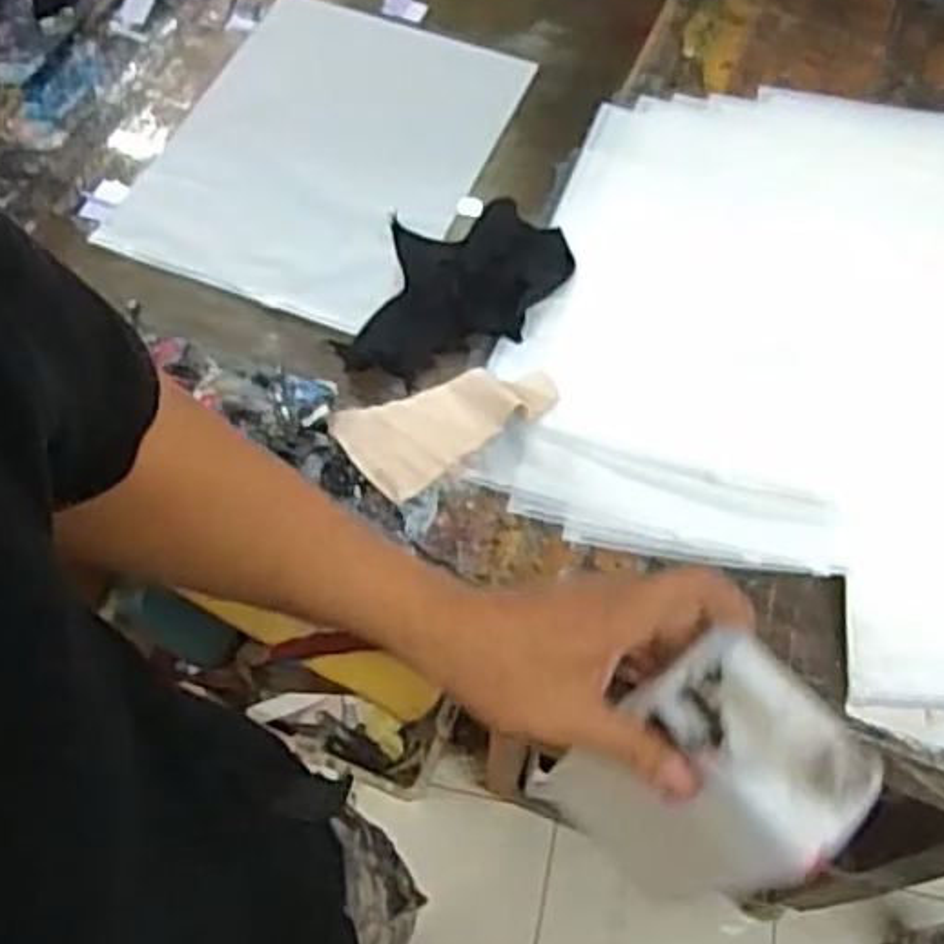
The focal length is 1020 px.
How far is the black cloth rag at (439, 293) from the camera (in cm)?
80.6
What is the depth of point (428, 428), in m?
0.75
